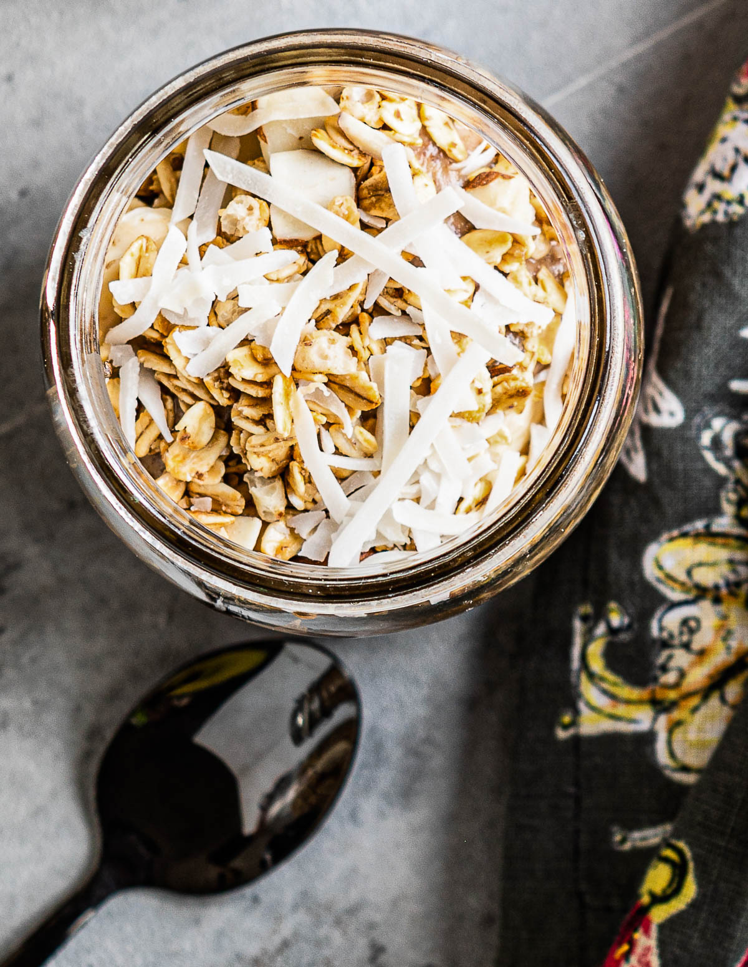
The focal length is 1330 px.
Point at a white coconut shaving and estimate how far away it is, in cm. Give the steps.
Location: (367, 252)
Edge pixels: (208, 151), (521, 354)
Size in the image = √((521 − 208)² + (354 − 151)²) = 373 px
Actual size ≈ 5.2 cm
Depth = focal length × actual size ÷ size in the image = 1330 × 5.2 ÷ 373 = 18.5 cm
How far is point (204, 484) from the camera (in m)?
0.20
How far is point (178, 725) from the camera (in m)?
0.26
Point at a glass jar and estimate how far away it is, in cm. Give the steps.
Location: (525, 504)
Edge pixels: (51, 257), (626, 426)
Size in the image = √((626 − 51)² + (426 − 257)²) = 599 px
Actual size ≈ 9.0 cm
Depth = focal length × actual size ÷ size in the image = 1330 × 9.0 ÷ 599 = 20.0 cm
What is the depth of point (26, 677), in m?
0.26
